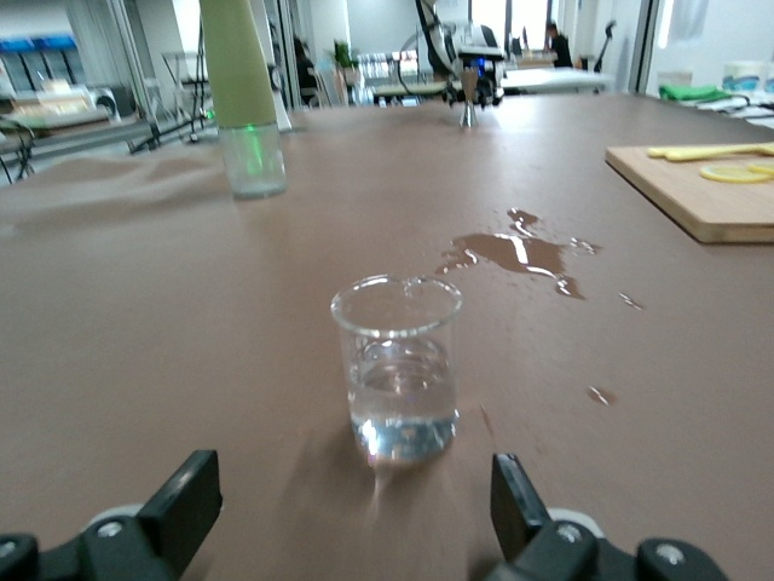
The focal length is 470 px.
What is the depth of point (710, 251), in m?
0.346
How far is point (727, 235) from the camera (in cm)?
35.3
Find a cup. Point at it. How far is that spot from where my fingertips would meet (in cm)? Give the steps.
Where the fingertips would meet: at (359, 463), depth ~ 16.4 cm
Cup: at (396, 321), depth ~ 22.8 cm
Ahead = object depth - fingertip depth = 22.8 - 16.4 = 6.4 cm
Right of the fingertips ~ 1.4 cm
Down from the fingertips ~ -4.6 cm
Total distance = sqrt(ahead**2 + right**2 + down**2) = sqrt(6.4**2 + 1.4**2 + (-4.6)**2) = 8.0 cm
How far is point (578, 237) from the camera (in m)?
0.389
